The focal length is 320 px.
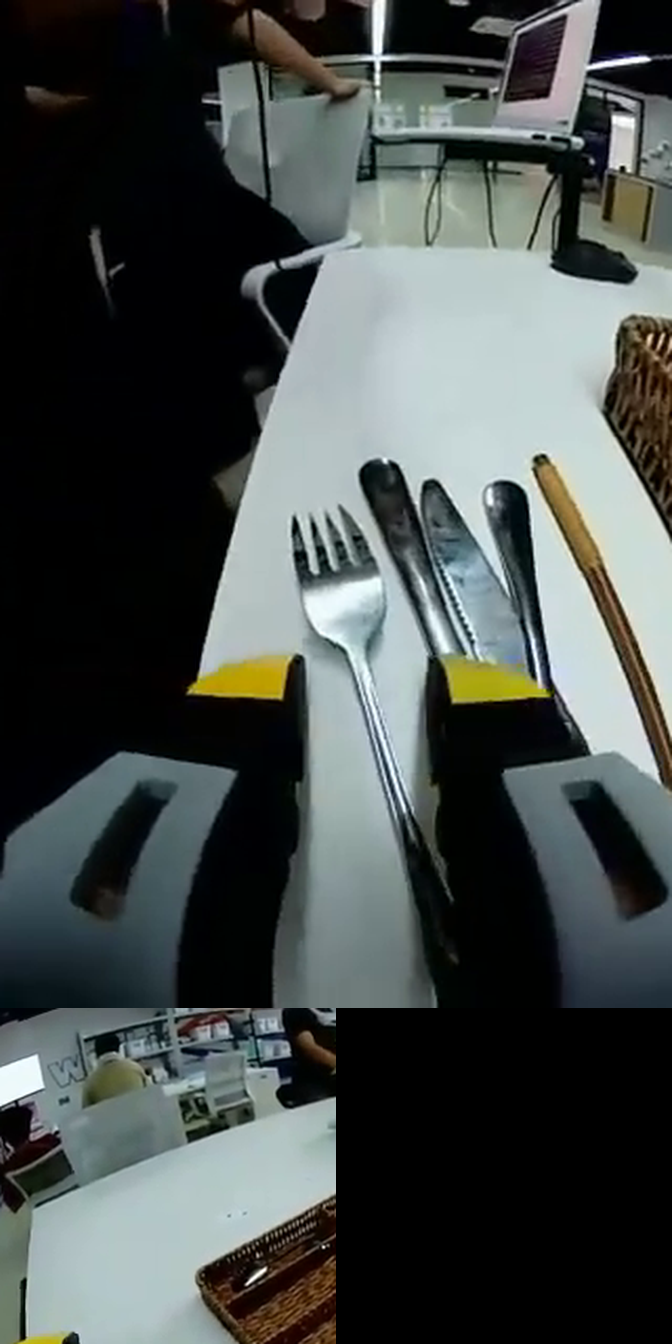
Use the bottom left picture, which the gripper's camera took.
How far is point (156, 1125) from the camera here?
1273 millimetres

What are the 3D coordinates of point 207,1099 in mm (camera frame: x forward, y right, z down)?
(2863, 348, -717)

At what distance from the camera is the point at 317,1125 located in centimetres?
106.4

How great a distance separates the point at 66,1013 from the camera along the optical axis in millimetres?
4485

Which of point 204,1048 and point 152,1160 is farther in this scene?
point 204,1048

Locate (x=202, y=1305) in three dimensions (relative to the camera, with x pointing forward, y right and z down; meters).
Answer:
(0.448, 0.047, 0.197)

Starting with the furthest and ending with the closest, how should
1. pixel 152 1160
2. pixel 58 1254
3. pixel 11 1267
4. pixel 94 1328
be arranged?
1. pixel 11 1267
2. pixel 152 1160
3. pixel 58 1254
4. pixel 94 1328

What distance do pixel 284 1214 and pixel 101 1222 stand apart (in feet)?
1.526

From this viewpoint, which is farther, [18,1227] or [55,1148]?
[18,1227]

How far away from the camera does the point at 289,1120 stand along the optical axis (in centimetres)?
121.5

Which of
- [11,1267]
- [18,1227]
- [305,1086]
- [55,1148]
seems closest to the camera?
[305,1086]

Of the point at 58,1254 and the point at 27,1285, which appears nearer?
the point at 27,1285

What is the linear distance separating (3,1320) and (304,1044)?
2534 millimetres

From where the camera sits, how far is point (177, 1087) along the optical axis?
3312 mm

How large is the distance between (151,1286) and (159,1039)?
197.75 inches

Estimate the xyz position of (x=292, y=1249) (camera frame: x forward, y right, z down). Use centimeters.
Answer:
(48.8, 20.7, 12.4)

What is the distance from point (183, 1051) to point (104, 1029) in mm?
1386

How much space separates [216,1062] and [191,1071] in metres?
2.380

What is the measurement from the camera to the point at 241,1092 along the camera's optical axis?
2.920 metres

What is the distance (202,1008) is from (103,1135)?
4.604 m

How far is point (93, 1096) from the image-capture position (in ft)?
7.665

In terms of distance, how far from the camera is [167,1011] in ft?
15.650

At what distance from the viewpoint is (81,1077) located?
4812 mm
